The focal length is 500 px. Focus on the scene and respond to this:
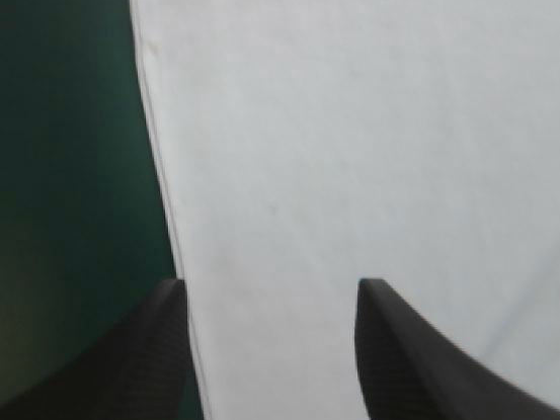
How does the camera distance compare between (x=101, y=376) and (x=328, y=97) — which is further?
(x=328, y=97)

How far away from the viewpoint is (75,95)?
0.227m

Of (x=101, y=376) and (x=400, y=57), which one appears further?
(x=400, y=57)

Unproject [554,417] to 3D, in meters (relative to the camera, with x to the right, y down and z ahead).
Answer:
(0.036, 0.027, 0.068)

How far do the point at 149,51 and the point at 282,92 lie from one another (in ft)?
0.215

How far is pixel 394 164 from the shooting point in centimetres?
25.7

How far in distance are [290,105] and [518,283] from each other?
0.503 feet

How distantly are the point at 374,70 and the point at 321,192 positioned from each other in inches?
2.73

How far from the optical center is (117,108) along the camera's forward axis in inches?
9.07

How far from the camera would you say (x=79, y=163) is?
22.7 centimetres

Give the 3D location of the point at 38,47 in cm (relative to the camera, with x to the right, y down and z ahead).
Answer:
(-11.0, -7.5, 22.6)

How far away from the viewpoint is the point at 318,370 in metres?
0.246

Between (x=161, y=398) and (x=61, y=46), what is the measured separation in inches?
7.39

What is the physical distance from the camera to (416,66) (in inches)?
10.34

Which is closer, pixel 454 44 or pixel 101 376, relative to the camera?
pixel 101 376

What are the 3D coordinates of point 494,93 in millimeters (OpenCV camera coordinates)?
(116, -63, 273)

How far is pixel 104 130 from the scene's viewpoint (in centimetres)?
22.9

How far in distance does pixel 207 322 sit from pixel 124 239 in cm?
5.4

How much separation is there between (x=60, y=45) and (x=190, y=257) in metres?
0.115

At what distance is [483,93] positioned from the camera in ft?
0.890

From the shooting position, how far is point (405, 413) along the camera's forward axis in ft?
0.285
